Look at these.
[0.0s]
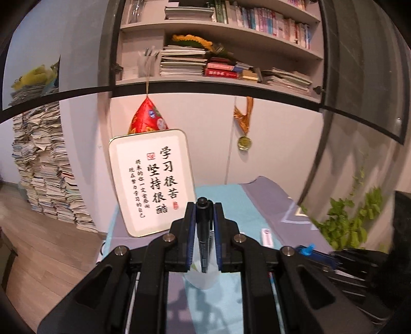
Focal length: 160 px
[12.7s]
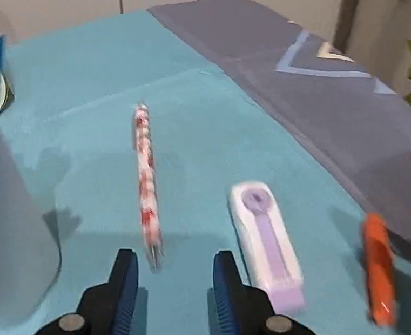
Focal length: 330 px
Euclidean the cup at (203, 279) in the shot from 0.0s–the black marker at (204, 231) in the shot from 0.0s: 15.6 cm
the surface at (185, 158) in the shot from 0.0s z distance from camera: 38.6 cm
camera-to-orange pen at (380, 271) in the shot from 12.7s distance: 15.4 cm
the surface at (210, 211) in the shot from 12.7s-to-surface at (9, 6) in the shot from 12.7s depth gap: 25.1 cm
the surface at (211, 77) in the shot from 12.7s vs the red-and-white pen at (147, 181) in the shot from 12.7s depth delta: 9.4 cm
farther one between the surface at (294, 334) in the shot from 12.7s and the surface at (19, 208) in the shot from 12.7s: the surface at (19, 208) in the shot from 12.7s
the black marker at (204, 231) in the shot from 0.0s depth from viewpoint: 12.1 cm
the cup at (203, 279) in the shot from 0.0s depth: 21.0 cm
